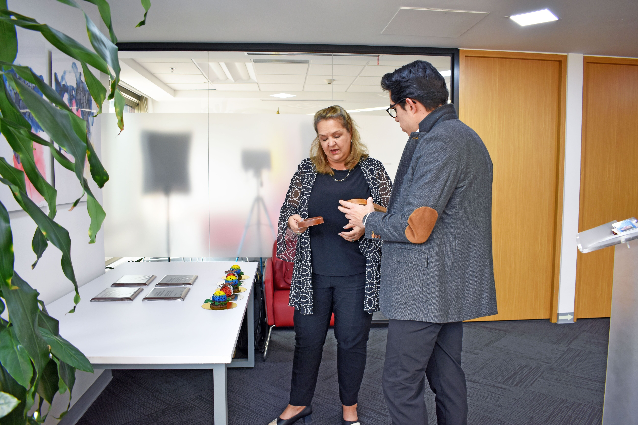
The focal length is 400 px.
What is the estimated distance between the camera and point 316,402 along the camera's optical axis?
228 centimetres

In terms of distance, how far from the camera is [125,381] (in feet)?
8.17

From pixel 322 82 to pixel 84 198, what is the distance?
208cm

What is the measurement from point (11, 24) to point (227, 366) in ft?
7.99

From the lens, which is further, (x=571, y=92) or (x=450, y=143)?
(x=571, y=92)

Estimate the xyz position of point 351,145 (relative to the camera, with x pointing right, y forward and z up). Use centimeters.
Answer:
(16, 194, 33)

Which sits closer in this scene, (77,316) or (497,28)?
(77,316)

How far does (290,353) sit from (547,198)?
8.75 feet

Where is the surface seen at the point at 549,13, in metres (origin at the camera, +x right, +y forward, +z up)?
(1.58, 2.74, 1.36)

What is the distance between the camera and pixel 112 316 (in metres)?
1.70

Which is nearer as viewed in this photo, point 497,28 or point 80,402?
point 80,402

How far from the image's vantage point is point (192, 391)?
7.83 ft

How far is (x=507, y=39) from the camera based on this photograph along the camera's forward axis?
10.7ft

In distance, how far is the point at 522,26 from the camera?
296cm

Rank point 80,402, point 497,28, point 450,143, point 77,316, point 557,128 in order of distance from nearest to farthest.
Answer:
point 450,143 < point 77,316 < point 80,402 < point 497,28 < point 557,128

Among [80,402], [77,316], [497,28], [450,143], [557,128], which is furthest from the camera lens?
[557,128]

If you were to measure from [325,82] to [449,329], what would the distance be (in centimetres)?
258

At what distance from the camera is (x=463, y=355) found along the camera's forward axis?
2.92 m

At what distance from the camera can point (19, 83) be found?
2.30ft

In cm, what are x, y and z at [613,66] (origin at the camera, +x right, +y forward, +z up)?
(270, 369, 134)

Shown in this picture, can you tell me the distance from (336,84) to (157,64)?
5.00 ft

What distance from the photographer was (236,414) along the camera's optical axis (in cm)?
215

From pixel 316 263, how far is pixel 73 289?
4.59 ft
